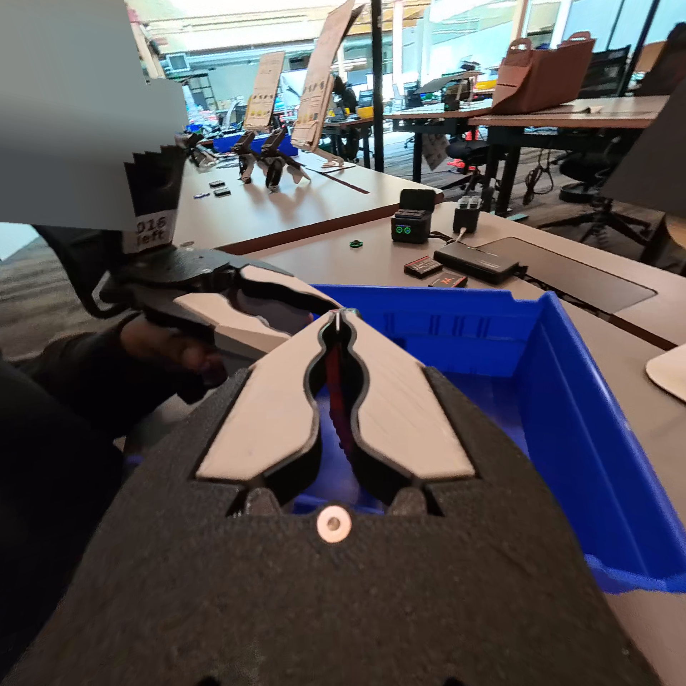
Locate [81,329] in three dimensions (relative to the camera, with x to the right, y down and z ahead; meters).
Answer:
(-1.727, -0.089, 1.904)

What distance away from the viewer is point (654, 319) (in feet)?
1.181

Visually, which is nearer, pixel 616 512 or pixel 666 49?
pixel 616 512

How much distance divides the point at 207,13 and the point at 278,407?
23.406 ft

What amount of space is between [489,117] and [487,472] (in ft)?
8.034

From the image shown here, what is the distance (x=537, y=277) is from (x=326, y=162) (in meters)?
1.231

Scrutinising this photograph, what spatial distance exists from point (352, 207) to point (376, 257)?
0.281m

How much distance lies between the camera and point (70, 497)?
210mm

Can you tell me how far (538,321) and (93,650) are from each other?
319 millimetres

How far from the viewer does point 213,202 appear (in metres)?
1.004

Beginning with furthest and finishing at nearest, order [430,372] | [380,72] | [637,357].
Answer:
[380,72], [637,357], [430,372]

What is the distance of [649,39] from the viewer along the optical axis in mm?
3733

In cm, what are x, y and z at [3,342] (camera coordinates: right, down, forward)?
(-226.8, -0.6, 192.0)

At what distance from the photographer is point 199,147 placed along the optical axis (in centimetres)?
188.0

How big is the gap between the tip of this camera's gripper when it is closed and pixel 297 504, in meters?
0.109

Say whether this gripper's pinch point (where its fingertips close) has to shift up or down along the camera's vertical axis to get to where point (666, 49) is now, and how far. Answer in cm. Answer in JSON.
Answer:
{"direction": "up", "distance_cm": 158.4}

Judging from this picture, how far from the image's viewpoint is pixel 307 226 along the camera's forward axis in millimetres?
711

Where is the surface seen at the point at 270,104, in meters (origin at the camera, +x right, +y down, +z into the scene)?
(-0.494, -1.618, 1.956)

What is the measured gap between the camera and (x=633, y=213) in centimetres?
225.2

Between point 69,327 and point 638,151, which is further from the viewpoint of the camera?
point 69,327

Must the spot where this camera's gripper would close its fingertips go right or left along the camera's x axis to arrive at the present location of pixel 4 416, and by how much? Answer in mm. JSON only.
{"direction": "left", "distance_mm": 218}

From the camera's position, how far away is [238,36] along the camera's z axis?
472.8cm

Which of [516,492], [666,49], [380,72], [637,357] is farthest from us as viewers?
[666,49]

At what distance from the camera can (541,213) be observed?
2.504 m

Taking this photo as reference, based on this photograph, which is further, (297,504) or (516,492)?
(297,504)

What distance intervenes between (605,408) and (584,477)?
0.149ft

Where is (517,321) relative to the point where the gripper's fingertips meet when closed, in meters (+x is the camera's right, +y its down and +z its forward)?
(0.166, -0.006, 0.122)
